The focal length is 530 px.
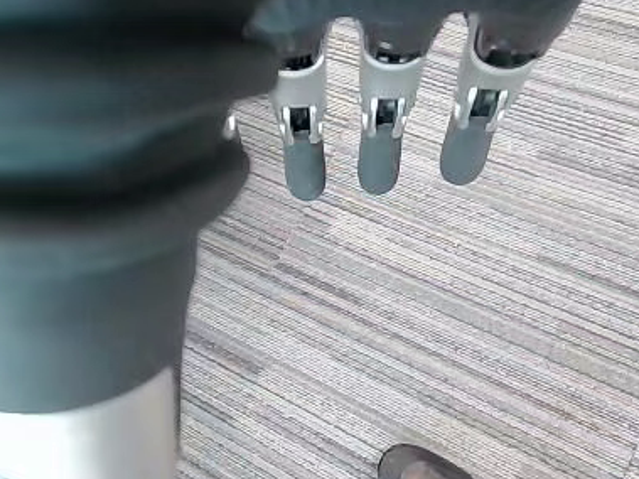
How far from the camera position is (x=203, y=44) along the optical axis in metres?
0.051

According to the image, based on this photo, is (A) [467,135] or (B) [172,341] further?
(A) [467,135]

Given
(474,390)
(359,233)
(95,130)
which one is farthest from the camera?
(359,233)

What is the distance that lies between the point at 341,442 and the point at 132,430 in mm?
582

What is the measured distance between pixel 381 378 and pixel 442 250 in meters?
0.173

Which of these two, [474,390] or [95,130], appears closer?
[95,130]

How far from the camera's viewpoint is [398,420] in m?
0.601

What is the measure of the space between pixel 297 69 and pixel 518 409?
1.805ft

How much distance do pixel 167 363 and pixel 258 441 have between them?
60.0 cm

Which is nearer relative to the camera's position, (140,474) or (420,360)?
(140,474)

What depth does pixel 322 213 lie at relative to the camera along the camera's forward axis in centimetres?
71.3

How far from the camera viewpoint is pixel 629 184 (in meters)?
0.673

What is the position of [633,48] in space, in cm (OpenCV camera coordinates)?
(37.9, -22.6, 73.9)

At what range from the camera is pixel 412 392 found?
0.610 meters

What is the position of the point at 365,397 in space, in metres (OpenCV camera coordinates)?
(0.055, 0.186, 0.616)

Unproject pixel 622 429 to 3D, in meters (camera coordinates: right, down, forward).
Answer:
(0.321, 0.203, 0.573)

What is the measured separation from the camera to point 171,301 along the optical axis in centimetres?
6.0

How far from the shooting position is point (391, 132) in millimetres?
184

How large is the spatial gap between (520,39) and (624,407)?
589 millimetres

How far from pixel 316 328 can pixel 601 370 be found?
1.040 ft

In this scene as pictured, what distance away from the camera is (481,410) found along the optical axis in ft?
1.952

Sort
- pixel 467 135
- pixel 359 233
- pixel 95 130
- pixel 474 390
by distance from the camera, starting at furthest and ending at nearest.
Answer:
1. pixel 359 233
2. pixel 474 390
3. pixel 467 135
4. pixel 95 130

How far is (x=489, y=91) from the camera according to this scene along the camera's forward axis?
0.517 ft
